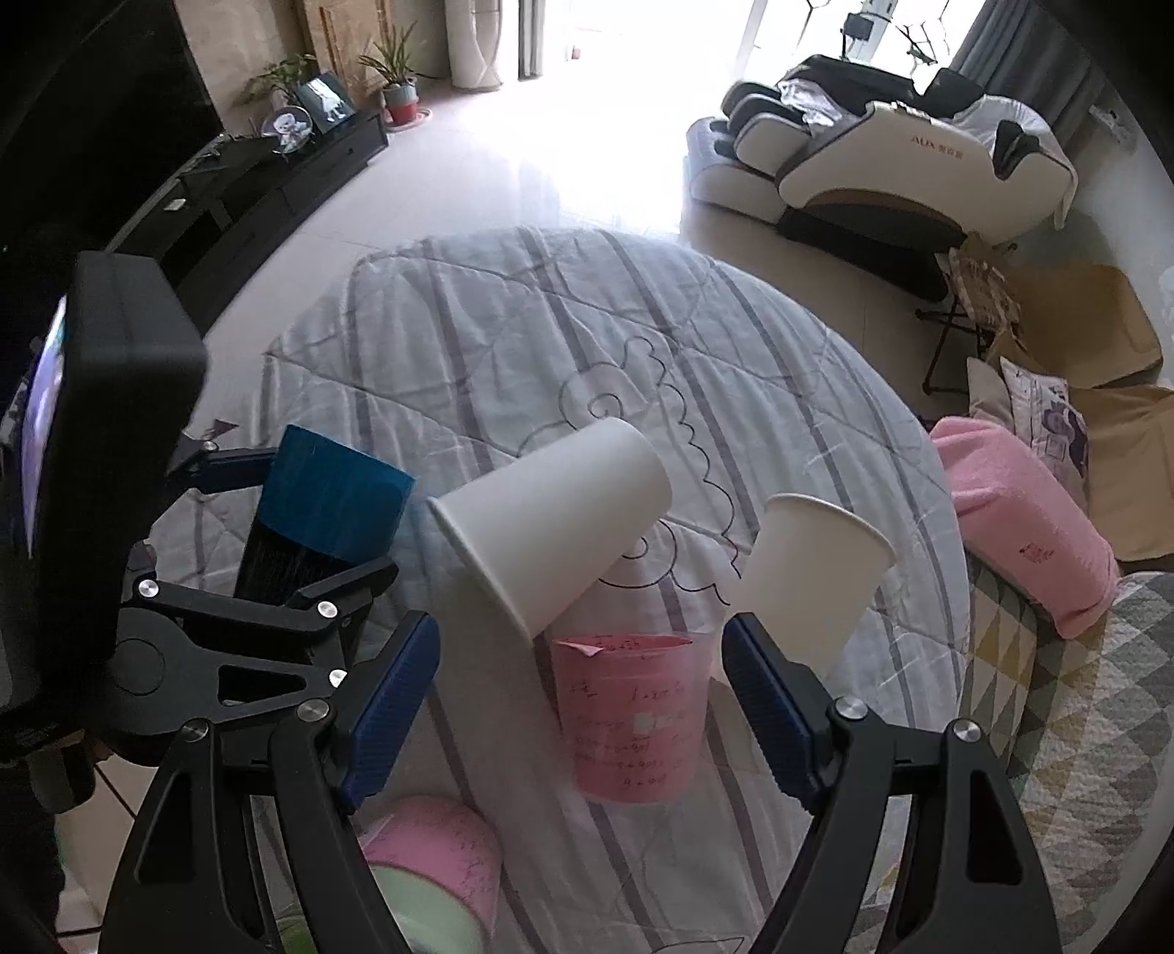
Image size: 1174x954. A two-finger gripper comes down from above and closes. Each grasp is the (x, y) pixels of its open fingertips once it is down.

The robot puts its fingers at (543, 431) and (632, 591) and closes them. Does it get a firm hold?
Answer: Yes

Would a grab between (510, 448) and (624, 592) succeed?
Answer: Yes

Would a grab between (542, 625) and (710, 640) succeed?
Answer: No

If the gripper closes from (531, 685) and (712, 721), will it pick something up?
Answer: Yes

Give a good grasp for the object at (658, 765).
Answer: [[530, 719], [721, 707]]

